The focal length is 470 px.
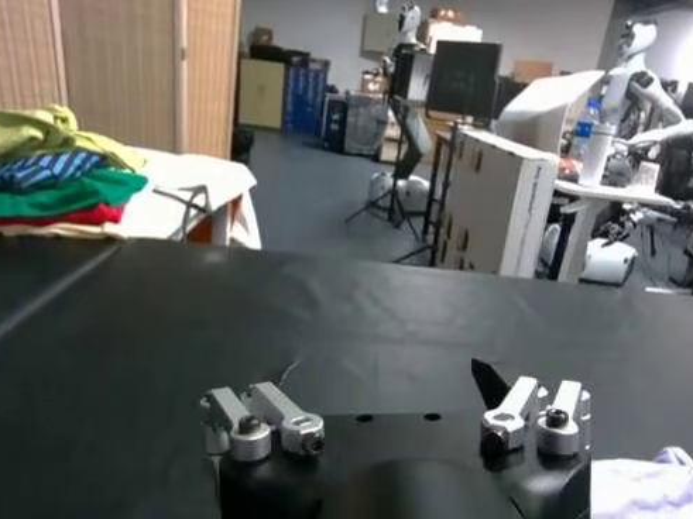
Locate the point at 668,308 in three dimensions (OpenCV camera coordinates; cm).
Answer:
(43.7, 6.6, 60.2)

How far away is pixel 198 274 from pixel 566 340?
424 millimetres

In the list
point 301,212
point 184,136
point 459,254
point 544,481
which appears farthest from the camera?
point 301,212

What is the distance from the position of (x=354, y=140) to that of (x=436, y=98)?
4.18 m

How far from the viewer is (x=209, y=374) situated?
38.6 centimetres

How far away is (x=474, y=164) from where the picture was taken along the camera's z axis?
1659 mm

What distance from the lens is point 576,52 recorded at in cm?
579.9

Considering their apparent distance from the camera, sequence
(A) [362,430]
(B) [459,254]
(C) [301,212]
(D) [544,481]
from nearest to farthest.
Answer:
(D) [544,481], (A) [362,430], (B) [459,254], (C) [301,212]

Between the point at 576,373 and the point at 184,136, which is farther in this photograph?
the point at 184,136

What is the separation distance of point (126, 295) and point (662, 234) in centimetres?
464.4

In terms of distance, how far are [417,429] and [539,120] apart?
2619 mm

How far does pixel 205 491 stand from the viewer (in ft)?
0.92

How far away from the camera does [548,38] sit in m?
5.79

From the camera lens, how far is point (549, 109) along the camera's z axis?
2377 millimetres

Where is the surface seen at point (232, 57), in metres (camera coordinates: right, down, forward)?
(-0.575, -1.023, 2.369)

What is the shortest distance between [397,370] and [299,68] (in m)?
6.89

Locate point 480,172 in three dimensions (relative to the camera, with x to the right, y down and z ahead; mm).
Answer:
(472, -304, 1605)

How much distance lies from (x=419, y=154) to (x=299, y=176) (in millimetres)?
1366

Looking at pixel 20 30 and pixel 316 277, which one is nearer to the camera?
pixel 316 277

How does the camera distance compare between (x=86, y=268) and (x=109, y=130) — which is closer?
(x=86, y=268)

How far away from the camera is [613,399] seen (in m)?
0.40

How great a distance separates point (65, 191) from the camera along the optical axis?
616mm

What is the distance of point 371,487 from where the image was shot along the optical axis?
0.14 meters
